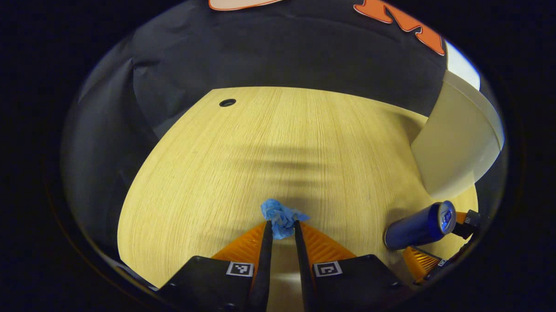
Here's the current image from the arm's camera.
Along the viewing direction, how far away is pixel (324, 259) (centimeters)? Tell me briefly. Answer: The camera sees pixel (324, 259) at a depth of 6.7 cm.
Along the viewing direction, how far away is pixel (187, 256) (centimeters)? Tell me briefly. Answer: The camera sees pixel (187, 256) at a depth of 12.6 cm.
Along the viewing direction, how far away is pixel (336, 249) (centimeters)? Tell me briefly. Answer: The camera sees pixel (336, 249) at a depth of 7.5 cm.
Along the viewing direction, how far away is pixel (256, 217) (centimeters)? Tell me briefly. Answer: The camera sees pixel (256, 217) at a depth of 17.8 cm.
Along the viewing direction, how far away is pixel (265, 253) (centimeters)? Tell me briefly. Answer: The camera sees pixel (265, 253) at a depth of 7.6 cm.
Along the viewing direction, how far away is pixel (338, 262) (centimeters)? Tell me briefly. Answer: The camera sees pixel (338, 262) at a depth of 5.5 cm.
